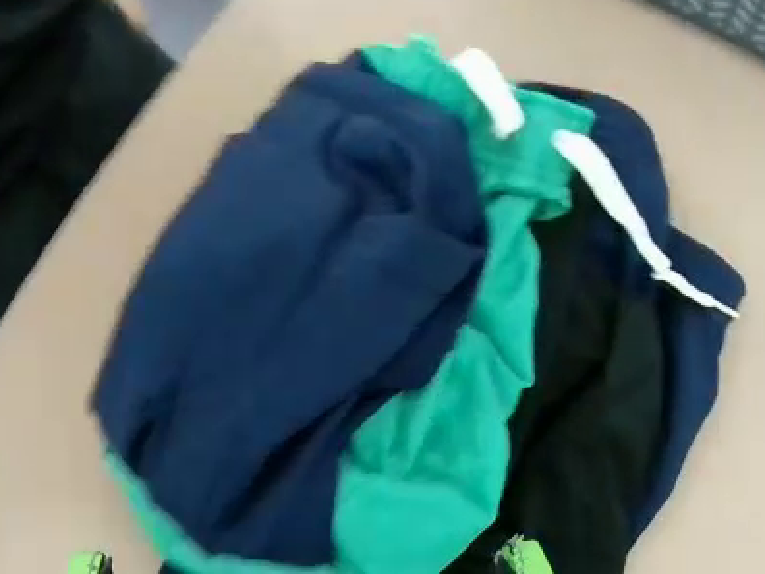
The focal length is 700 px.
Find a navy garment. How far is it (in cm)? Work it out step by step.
Position in the image: (304, 290)
Endpoints: (178, 523), (413, 95)
Size in the image = sqrt((413 - 178)^2 + (523 - 95)^2) = 488 px
True size ≈ 20.5 cm
Distance = focal length * true size / size in the image = 700 * 20.5 / 488 = 29.4 cm
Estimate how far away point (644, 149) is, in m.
0.37
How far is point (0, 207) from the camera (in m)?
0.55
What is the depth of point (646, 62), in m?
0.41
